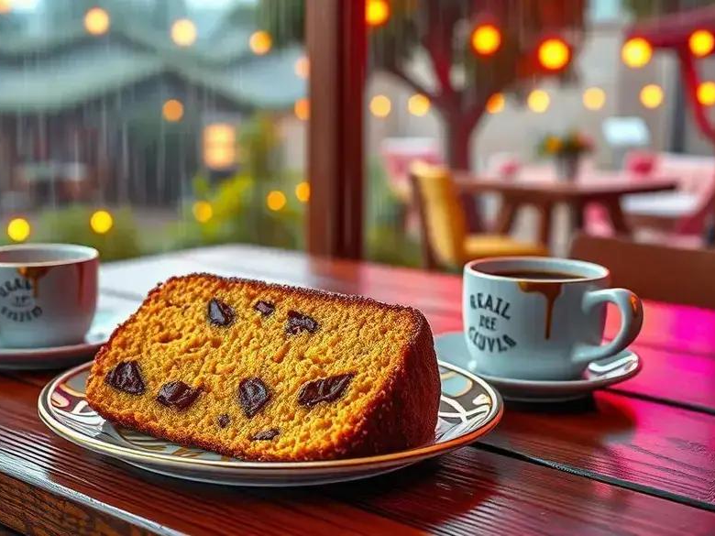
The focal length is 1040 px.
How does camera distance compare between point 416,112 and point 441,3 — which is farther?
point 416,112

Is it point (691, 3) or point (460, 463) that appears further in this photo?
point (691, 3)

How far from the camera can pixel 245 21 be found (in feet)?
12.5

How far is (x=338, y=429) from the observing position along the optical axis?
61 cm

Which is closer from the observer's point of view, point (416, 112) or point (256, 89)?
point (256, 89)

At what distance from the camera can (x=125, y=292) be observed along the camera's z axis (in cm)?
126

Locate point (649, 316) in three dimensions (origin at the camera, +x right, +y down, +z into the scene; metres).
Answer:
(0.33, 0.05, 1.19)

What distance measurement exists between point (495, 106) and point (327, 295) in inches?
209

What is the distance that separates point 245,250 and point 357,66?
862 millimetres

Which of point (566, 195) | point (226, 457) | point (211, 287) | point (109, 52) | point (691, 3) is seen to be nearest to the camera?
point (226, 457)

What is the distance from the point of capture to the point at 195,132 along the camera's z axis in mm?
3643

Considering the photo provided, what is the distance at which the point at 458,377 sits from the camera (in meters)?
0.79

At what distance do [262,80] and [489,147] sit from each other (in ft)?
10.8

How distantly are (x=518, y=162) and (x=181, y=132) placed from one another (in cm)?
315

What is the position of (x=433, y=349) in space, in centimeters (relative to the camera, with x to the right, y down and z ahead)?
(5, 5, 69)

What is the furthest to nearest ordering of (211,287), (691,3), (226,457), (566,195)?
(691,3)
(566,195)
(211,287)
(226,457)

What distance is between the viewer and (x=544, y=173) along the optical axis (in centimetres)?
558

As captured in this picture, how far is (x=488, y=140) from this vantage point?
6.87 meters

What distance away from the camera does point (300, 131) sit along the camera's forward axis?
3.92m

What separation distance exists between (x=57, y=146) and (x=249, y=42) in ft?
3.07

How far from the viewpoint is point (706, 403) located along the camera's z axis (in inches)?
33.2

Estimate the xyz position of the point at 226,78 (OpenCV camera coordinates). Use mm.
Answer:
(-466, -676, 3703)

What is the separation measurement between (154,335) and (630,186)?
4.11 metres
